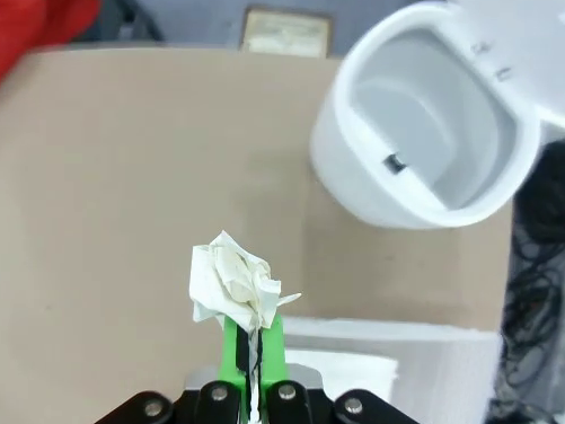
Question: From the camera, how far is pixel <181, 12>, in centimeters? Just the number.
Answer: 124.2

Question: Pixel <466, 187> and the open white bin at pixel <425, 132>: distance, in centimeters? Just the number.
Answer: 6.7

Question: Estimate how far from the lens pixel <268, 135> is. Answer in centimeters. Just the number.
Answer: 36.1

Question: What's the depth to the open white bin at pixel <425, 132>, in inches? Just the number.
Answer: 13.9

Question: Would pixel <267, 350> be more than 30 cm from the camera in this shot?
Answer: No

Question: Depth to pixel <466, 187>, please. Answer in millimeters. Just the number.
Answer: 318

